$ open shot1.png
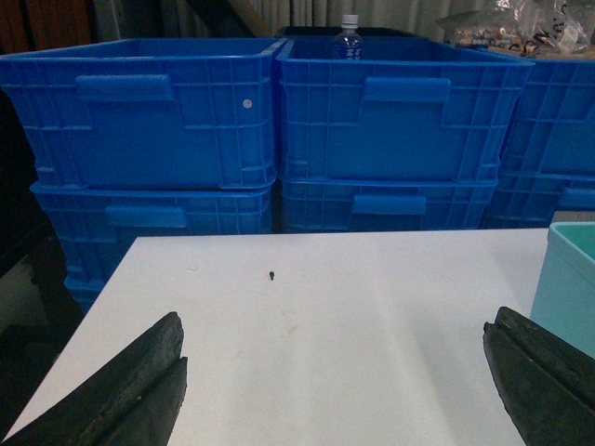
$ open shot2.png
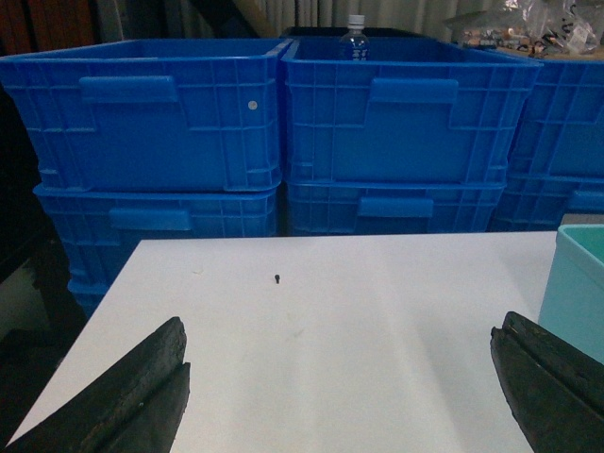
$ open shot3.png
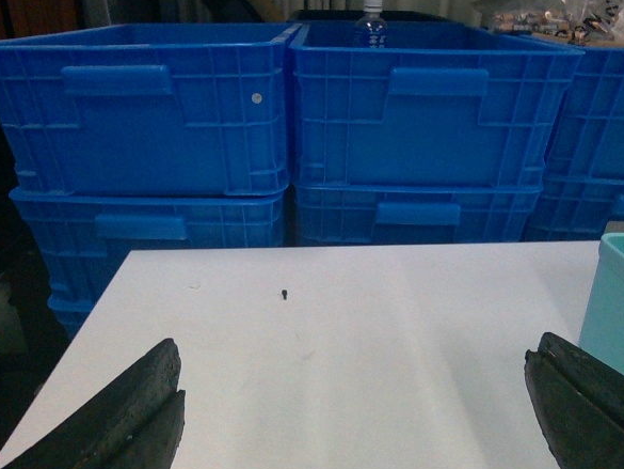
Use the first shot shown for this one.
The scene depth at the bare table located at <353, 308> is 38.5 centimeters.
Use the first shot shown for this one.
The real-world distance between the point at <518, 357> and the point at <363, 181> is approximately 44.3 centimeters.
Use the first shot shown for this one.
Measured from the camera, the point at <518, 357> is 8.8 centimeters away.
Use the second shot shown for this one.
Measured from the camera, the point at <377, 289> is 41.6 centimeters away.
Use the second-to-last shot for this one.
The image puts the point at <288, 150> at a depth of 52.1 centimeters.
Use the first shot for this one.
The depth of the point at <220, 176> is 47.1 centimeters.
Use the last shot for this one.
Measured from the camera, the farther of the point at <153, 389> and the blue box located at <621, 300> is the blue box located at <621, 300>.
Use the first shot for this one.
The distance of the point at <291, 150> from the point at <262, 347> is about 27.1 centimeters.
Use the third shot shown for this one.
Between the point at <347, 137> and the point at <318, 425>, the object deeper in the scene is the point at <347, 137>.
